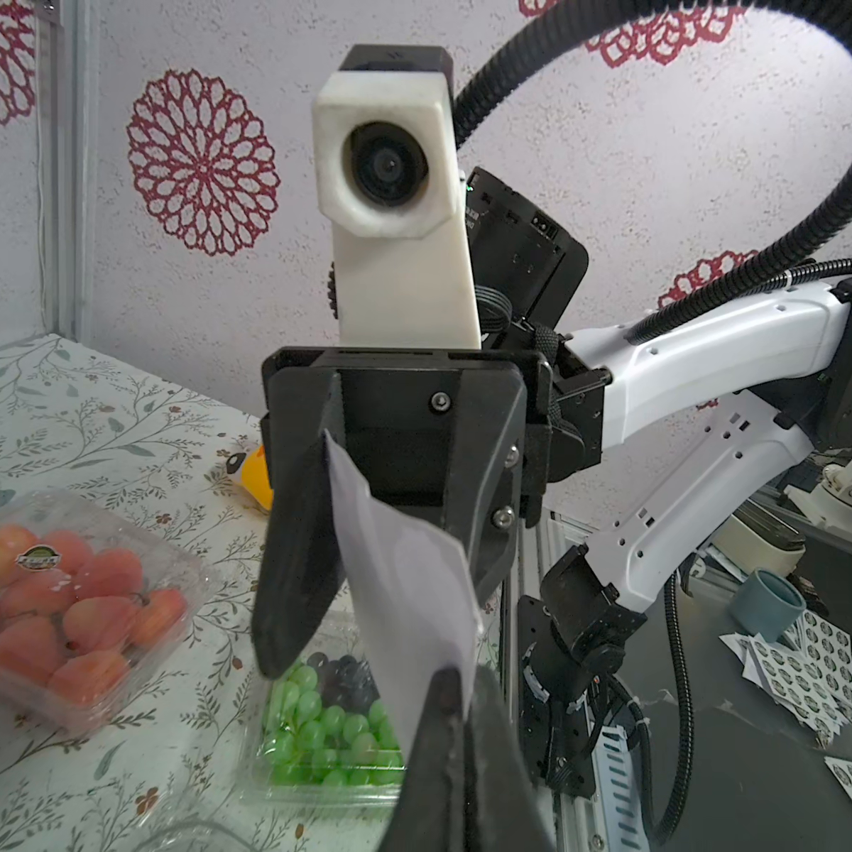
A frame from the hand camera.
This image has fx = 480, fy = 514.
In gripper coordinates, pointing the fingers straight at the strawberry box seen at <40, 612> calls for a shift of 29.1 centimeters to the left and 16.4 centimeters down.
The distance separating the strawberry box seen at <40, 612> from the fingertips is 37.4 centimeters.
